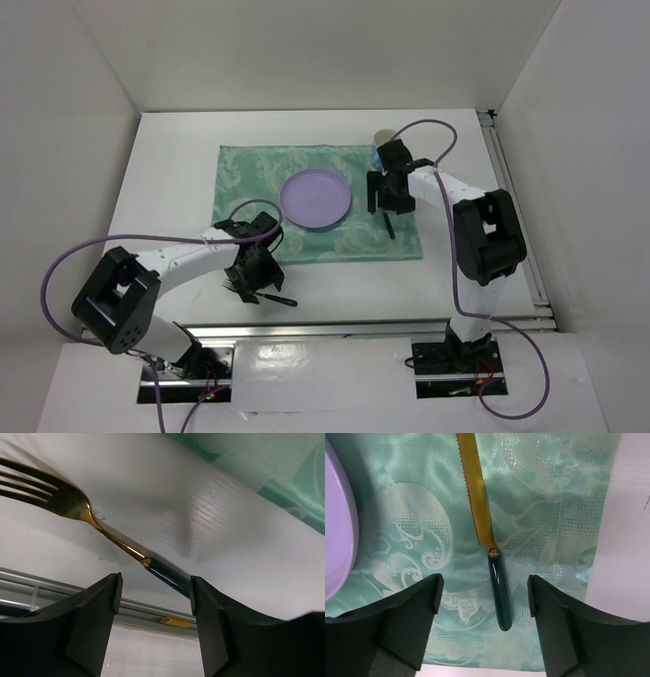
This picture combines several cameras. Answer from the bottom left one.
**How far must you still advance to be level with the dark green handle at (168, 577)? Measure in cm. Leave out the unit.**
0.9

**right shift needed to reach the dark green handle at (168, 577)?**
yes

